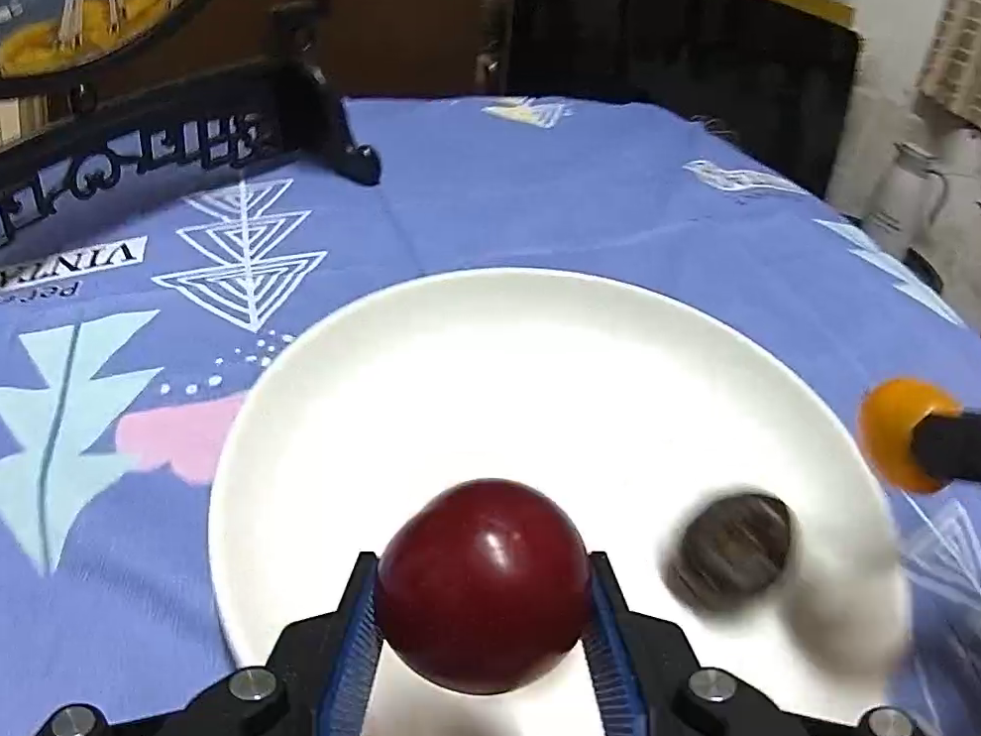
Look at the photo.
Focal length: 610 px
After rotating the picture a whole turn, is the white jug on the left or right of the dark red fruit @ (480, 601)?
right
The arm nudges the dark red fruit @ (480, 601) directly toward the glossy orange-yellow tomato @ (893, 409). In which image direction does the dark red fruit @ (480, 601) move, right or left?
right
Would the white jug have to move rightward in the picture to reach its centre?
no
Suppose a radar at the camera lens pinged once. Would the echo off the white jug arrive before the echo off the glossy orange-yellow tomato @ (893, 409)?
no
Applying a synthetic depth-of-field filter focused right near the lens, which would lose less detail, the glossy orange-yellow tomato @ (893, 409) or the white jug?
the glossy orange-yellow tomato
